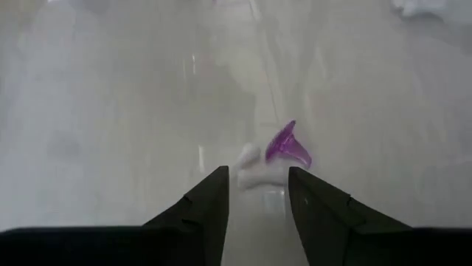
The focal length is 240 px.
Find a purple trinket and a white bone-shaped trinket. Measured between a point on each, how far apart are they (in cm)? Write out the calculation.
Purple trinket: pixel (287, 145), depth ≈ 12.4 cm
White bone-shaped trinket: pixel (252, 175), depth ≈ 12.0 cm
Difference in the image plane ≈ 2.4 cm
Depth difference = 12.4 - 12.0 = 0.4 cm
Total distance = √(difference in the image plane² + depth difference²) = √(2.4² + 0.4²) = 2.4 cm
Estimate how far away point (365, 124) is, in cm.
12.6
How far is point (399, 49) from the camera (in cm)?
14.4
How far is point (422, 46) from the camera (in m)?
0.143
